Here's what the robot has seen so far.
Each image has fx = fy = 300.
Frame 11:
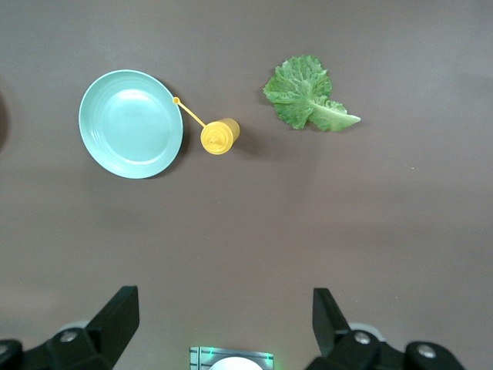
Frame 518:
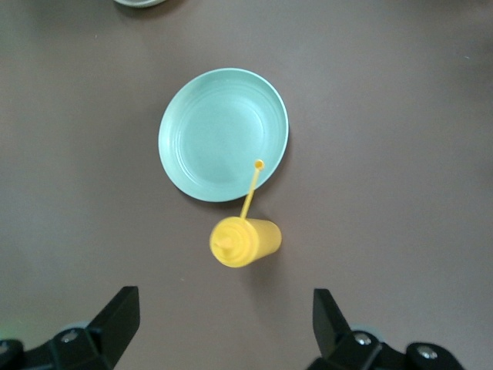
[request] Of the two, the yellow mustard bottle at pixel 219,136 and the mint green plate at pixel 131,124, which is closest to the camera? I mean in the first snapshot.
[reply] the yellow mustard bottle
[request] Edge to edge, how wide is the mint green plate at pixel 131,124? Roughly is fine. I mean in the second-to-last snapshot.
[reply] 20 cm
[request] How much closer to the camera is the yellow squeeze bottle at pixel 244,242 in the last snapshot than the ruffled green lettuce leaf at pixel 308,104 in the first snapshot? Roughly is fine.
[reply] 26 cm
